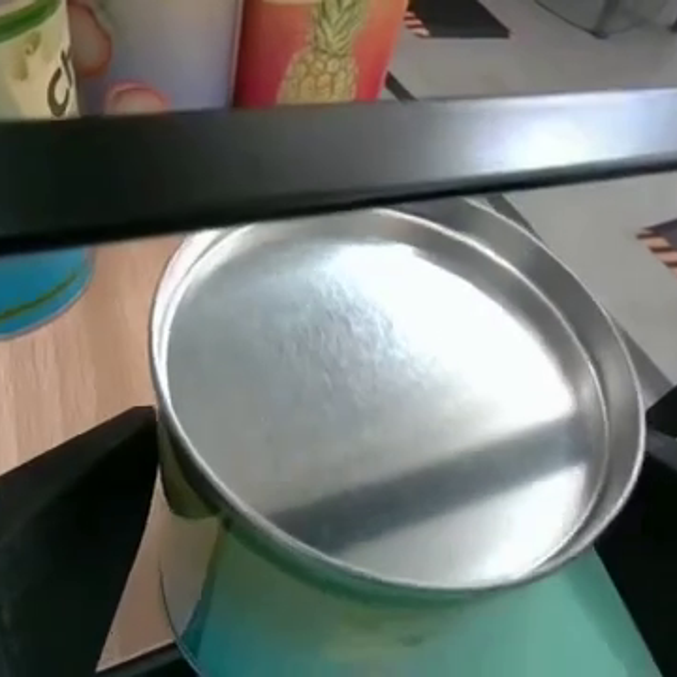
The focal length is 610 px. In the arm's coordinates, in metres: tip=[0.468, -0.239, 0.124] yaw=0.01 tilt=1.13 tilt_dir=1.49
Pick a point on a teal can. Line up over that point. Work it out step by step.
Teal can: pixel (390, 424)
Spot straight below the gripper: (376, 441)
Gap right in the image ~ -0.004 m
Gap up in the image ~ -0.011 m (as if seen from straight overhead; perspective puts the point's pixel above the landing spot)
Image right, in the arm's axes = (cos(yaw), sin(yaw)) = (cos(0.01), sin(0.01)) = (1.000, 0.010)
Image up, in the arm's axes = (-sin(yaw), cos(yaw)) = (-0.010, 1.000)
Move = gap right * image right + gap up * image up = -0.004 * (1.000, 0.010) + (-0.011) * (-0.010, 1.000) = (-0.004, -0.011) m
New position = tip + move = (0.468, -0.239) + (-0.004, -0.011) = (0.464, -0.250) m
Length of the move = sqrt((-0.004)**2 + (-0.011)**2) = 0.012 m
Lined up to begin with (within 0.02 m)? 0.012 < 0.02, so yes
